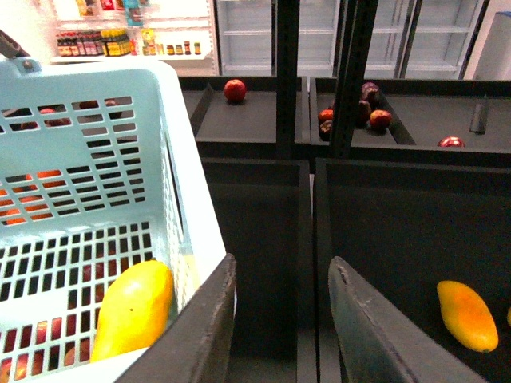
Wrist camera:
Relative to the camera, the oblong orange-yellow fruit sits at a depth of 48.3 centimeters.
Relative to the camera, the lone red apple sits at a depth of 143.2 centimeters.
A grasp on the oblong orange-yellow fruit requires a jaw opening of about 7.1 centimeters.
